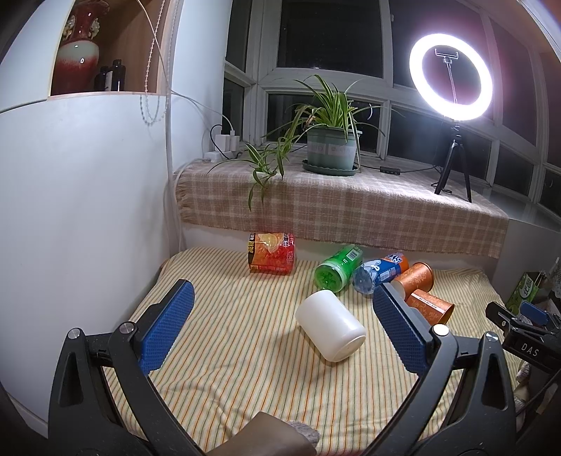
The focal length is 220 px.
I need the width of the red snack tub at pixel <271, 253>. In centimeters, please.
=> 9.5 cm
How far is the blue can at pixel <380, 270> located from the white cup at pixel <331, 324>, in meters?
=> 0.178 m
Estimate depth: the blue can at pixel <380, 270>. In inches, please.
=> 15.2 in
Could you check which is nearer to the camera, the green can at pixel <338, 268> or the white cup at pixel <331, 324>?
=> the white cup
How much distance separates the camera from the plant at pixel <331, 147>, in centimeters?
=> 49.5 cm
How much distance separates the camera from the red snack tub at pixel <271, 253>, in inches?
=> 17.2 in
